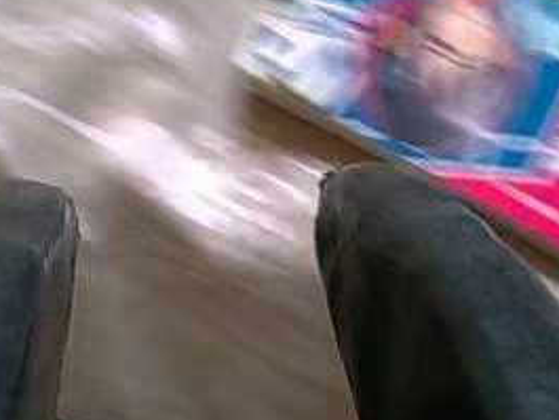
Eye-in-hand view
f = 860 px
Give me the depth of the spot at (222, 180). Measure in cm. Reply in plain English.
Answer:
From where the picture was taken, the spot at (222, 180) is about 24 cm away.
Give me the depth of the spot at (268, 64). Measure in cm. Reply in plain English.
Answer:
From where the picture was taken, the spot at (268, 64) is about 25 cm away.
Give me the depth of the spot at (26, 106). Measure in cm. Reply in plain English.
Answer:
From where the picture was taken, the spot at (26, 106) is about 23 cm away.
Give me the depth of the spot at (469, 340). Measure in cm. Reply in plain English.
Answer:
From where the picture was taken, the spot at (469, 340) is about 7 cm away.
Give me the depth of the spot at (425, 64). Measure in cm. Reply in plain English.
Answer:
From where the picture was taken, the spot at (425, 64) is about 26 cm away.
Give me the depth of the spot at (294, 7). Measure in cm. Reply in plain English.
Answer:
From where the picture was taken, the spot at (294, 7) is about 25 cm away.
